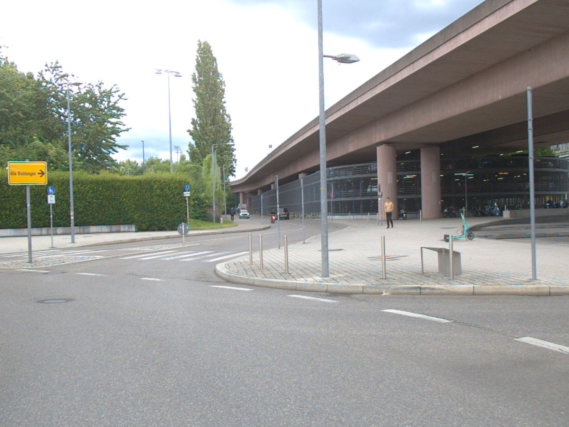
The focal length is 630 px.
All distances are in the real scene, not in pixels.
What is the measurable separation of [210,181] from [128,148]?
19538mm

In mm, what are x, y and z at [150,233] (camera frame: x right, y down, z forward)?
(-9159, 1328, 43010)

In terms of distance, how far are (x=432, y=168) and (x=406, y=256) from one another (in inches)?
1895

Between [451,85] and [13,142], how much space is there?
32325mm

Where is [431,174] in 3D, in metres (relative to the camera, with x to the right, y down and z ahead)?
(15.39, -3.84, 65.47)

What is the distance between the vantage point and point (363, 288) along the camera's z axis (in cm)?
1294

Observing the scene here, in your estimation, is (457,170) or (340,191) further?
(340,191)

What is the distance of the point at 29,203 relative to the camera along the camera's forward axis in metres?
41.0

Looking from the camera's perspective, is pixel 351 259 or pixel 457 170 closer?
pixel 351 259

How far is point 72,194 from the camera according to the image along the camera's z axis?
34.2 m

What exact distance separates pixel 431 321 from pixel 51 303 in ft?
25.1

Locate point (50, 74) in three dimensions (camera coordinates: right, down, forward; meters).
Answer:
(-17.38, -9.80, 46.92)

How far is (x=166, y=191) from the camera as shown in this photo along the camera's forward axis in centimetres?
4603

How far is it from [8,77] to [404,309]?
43.9m

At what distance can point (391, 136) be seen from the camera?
61.2 m

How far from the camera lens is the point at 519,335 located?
7.98 metres

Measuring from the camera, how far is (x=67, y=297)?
534 inches

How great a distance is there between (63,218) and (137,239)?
819 centimetres

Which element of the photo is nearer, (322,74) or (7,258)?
(322,74)

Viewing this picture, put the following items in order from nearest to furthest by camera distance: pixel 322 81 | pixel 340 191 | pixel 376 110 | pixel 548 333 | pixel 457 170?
pixel 548 333, pixel 322 81, pixel 376 110, pixel 457 170, pixel 340 191

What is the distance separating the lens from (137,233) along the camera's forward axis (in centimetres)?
4315

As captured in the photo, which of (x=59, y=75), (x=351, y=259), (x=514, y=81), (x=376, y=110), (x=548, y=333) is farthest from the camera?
(x=376, y=110)

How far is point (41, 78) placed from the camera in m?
47.2
